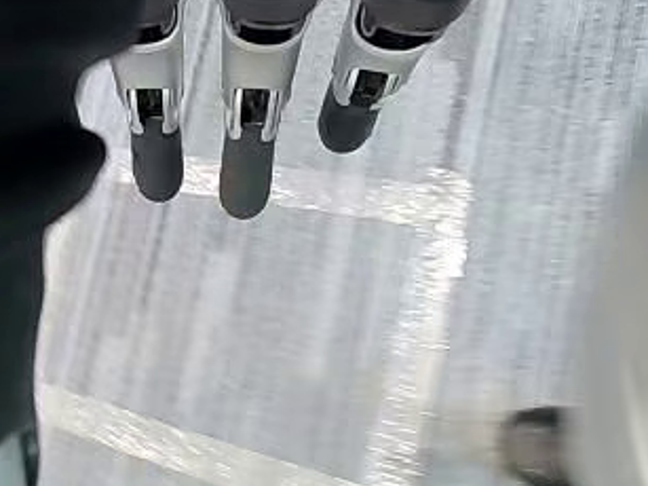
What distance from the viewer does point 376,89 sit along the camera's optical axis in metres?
0.156

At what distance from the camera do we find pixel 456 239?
0.586m

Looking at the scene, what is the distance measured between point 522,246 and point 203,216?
0.960 ft

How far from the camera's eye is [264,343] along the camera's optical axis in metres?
0.613

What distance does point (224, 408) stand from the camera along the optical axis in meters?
0.614

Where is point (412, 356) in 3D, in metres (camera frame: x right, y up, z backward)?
(0.073, -0.097, -0.582)

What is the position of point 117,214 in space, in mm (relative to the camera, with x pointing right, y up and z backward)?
(-224, 30, -668)

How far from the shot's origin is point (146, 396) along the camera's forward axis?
63.5 cm

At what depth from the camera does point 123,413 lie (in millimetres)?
638

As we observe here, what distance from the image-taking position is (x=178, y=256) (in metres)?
0.645

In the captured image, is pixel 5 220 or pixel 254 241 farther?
pixel 254 241

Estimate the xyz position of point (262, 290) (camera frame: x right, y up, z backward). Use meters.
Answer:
(-0.060, -0.047, -0.620)

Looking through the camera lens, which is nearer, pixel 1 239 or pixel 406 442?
pixel 1 239

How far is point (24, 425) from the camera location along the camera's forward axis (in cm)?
6.4

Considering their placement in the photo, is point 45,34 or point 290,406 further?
point 290,406

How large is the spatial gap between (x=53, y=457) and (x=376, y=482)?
33.9cm

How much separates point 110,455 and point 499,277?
16.23 inches

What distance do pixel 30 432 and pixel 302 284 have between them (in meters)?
0.545

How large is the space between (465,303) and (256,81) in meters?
0.461

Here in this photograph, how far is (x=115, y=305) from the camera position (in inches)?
25.81

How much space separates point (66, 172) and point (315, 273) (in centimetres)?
55.2
